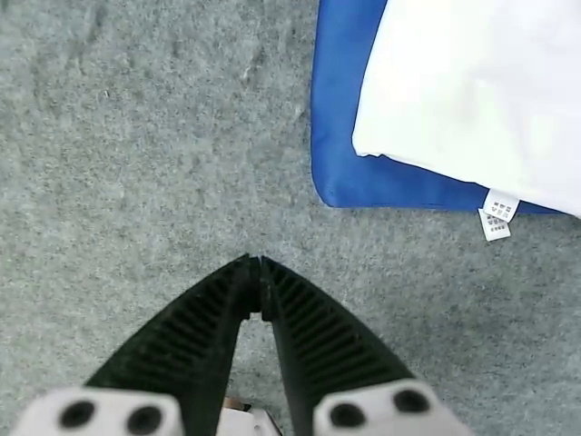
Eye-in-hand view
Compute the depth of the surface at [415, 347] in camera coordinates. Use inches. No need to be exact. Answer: approximately 11 in
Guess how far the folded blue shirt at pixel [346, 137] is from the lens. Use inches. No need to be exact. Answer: approximately 8 in
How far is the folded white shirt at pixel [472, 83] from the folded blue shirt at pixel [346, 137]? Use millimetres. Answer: approximately 61 mm
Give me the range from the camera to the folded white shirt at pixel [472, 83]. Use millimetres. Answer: approximately 183 mm
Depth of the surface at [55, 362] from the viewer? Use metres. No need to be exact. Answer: approximately 0.28 m
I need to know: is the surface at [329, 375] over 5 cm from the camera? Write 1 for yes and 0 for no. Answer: 1
